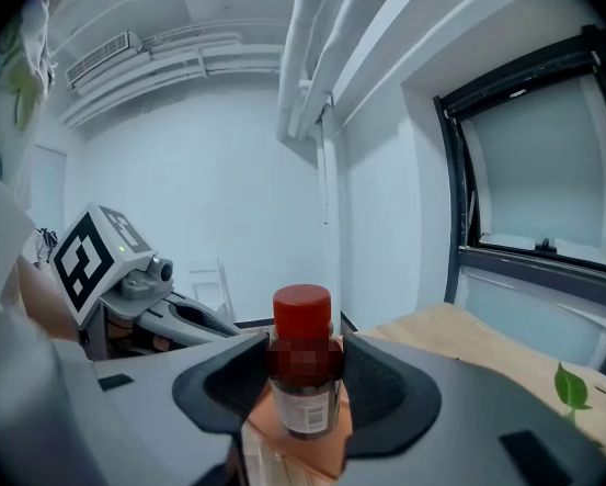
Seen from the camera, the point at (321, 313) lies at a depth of 0.078m.
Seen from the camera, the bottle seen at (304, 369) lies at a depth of 0.073m.
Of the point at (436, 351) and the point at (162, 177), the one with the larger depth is the point at (162, 177).
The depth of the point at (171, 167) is 1.380m.
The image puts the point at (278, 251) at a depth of 1.672m.
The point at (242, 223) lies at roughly 1.577m from the camera.
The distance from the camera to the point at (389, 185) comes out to 0.873m.
